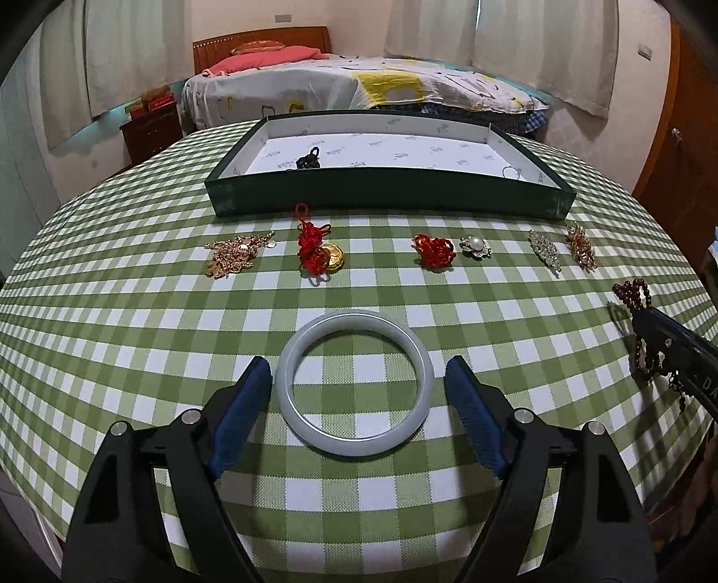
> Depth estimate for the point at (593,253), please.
17.1 cm or so.
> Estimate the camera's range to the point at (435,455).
Around 9.6 cm.
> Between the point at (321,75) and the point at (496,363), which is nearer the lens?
The point at (496,363) sits closer.
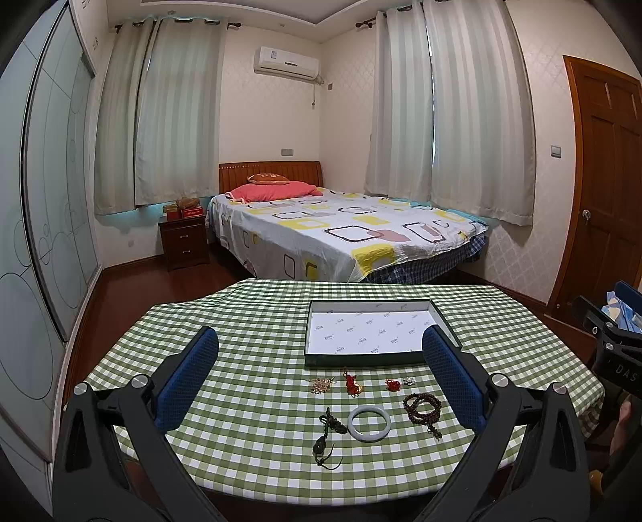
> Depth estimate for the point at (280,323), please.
58.7 cm or so.
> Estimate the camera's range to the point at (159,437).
Around 4.5 cm.
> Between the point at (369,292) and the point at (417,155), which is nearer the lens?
The point at (369,292) sits closer.
